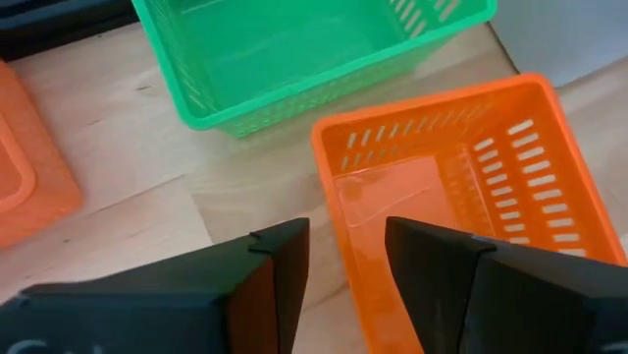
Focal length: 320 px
Camera-to-point at (452,291) range? approximately 63 mm
The green basket near (293,59) — depth? approximately 192 mm
depth of the point at (561,103) relative to the point at (155,324), how much more approximately 173 mm
From where this photo was taken, how far away is the orange basket near (461,197)? approximately 186 mm
Which one's further back, the point at (21,205) or the point at (38,100)? the point at (38,100)
What's the distance from my viewpoint to the point at (374,184)? approximately 182 mm
Could you estimate how far the point at (353,102) is from the camera? approximately 191 mm
